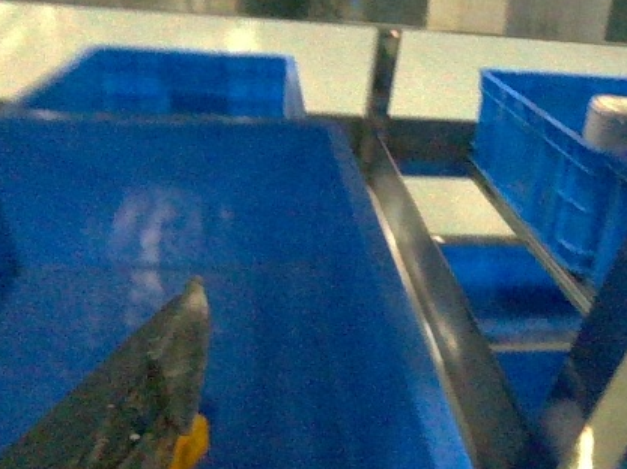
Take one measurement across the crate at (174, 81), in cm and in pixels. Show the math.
Actual size: about 33.3 cm
Edge pixels: (51, 78), (299, 86)
Size in pixels = sqrt((299 - 51)^2 + (86 - 78)^2) = 248 px
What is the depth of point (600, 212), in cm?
71.1
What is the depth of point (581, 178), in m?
0.74
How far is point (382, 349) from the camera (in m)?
0.37
